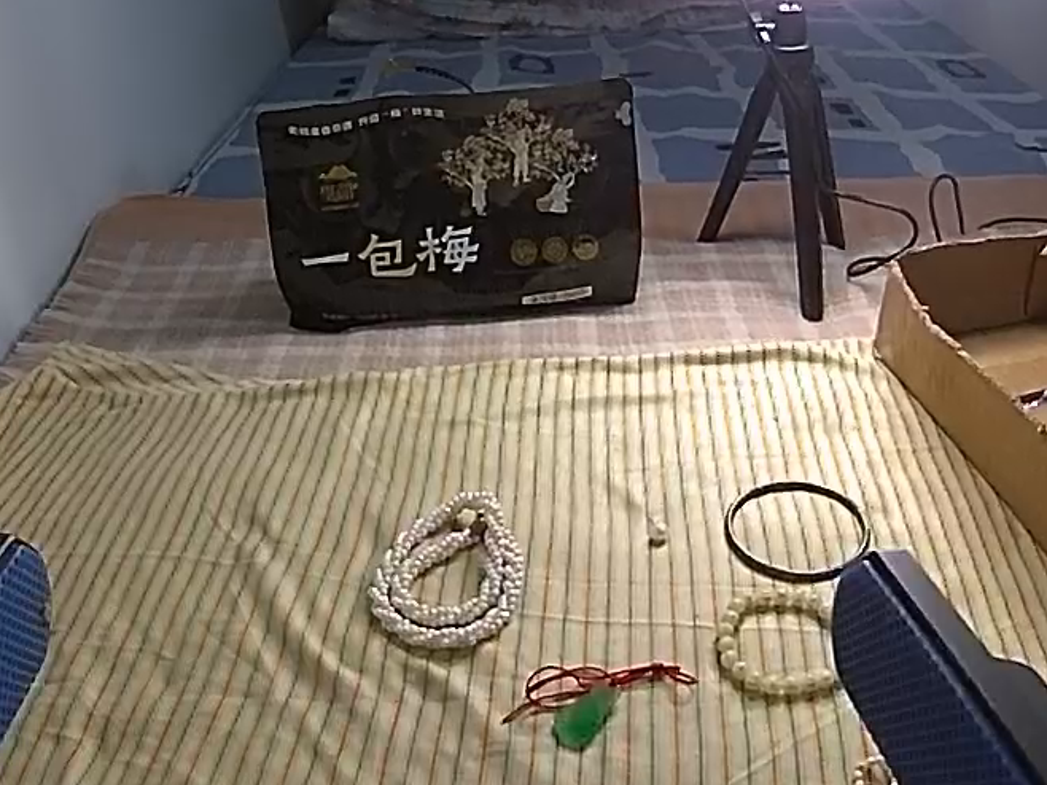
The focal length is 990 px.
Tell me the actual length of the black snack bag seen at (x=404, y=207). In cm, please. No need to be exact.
It comes to about 23 centimeters.
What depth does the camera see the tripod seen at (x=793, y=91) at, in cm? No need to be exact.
Around 60 centimeters.
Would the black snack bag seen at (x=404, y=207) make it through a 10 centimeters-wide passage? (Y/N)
N
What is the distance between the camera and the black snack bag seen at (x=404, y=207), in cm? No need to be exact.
Around 62 centimeters.
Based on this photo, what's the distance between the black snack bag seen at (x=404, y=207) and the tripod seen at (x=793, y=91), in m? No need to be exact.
My estimate is 0.26 meters.
